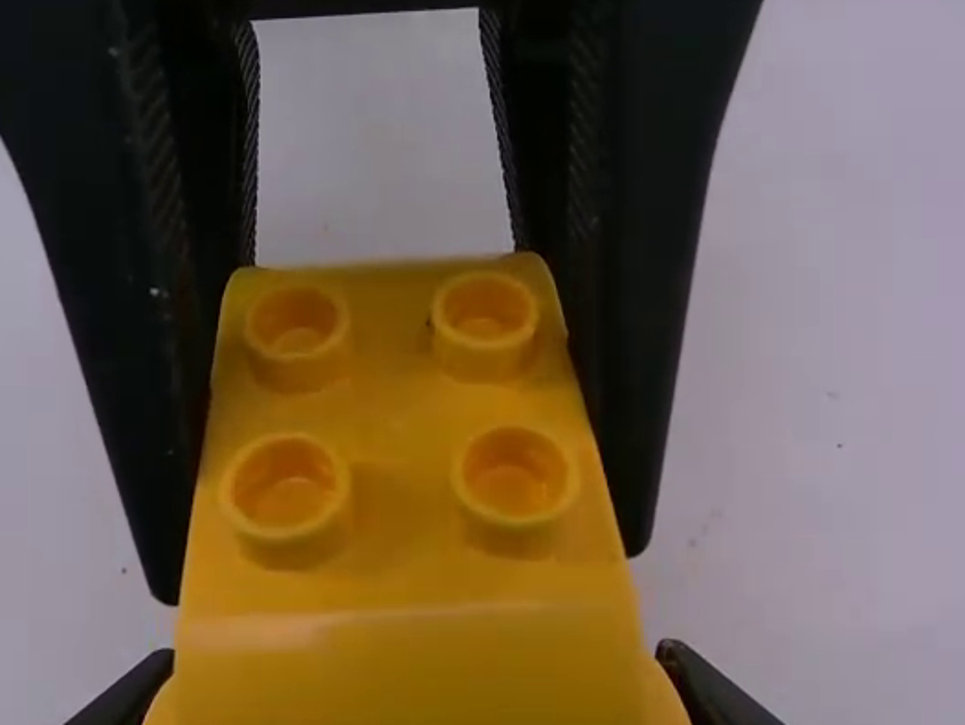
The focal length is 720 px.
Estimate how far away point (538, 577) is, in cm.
5.0
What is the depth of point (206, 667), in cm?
4.8
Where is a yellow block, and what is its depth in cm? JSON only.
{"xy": [415, 663], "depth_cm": 4.7}
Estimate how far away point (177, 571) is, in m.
0.060
